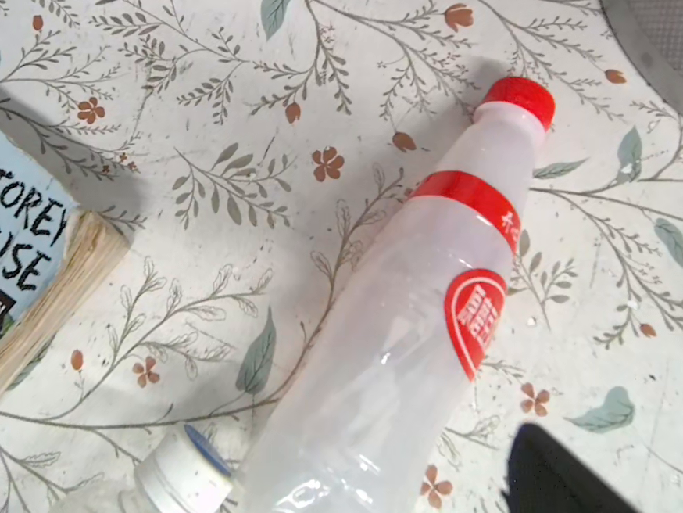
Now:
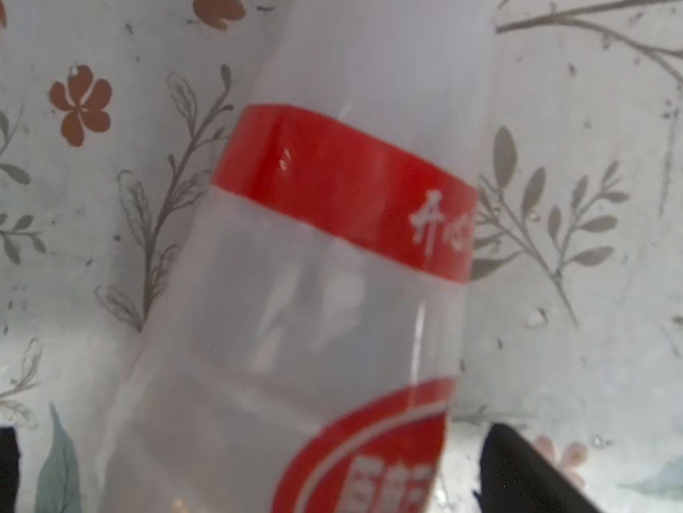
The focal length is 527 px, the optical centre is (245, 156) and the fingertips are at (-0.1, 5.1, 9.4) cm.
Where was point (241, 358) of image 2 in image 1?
[446, 239]
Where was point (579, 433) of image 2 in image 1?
[546, 385]
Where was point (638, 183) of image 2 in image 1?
[581, 270]
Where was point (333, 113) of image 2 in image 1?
[479, 177]
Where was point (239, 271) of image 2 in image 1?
[443, 214]
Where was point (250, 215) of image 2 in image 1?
[442, 201]
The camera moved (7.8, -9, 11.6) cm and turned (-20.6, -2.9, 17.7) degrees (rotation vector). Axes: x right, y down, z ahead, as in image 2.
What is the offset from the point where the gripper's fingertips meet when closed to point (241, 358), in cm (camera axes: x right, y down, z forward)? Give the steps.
Same point in image 1: (446, 239)
Lens distortion: small
Without the rotation = (446, 239) rotated by (20.6, 2.9, -17.7) degrees = (470, -24)
Disparity in y = -24 - 358 = -382 px
Pixels from centre = -24 - 156 = -180 px
Depth = (focal length * move down - pixels from centre * move ahead) / disparity = (527 * (-9) - (-180) * 11.6) / (-382) = (-4743 - (-2088)) / (-382) = -2655 / (-382) = 7.0 cm
Right of the camera ~ -0.1 cm
Down from the camera ~ 2.5 cm
From the fingertips = (right, down, depth) - fingertips = (-0.1, 2.5, 7.0) - (-0.1, 5.1, 9.4) = (0.0, -2.6, -2.4) cm
Would the fingertips close on that exact spot? no
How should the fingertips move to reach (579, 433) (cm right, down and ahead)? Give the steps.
Same point in image 1: (546, 385)
Lens distortion: small
Without the rotation = (546, 385) rotated by (20.6, 2.9, -17.7) degrees = (591, 88)
Disparity in y = 88 - 433 = -345 px
Pixels from centre = 88 - 156 = -68 px
Depth = (focal length * move down - pixels from centre * move ahead) / disparity = (527 * (-9) - (-68) * 11.6) / (-345) = (-4743 - (-788.8)) / (-345) = -3954.2 / (-345) = 11.5 cm
Right of the camera ~ 7.3 cm
Down from the camera ~ 5.6 cm
From the fingertips = (right, down, depth) - fingertips = (7.3, 5.6, 11.5) - (-0.1, 5.1, 9.4) = (7.4, 0.5, 2.1) cm
Would the fingertips close on that exact spot? no
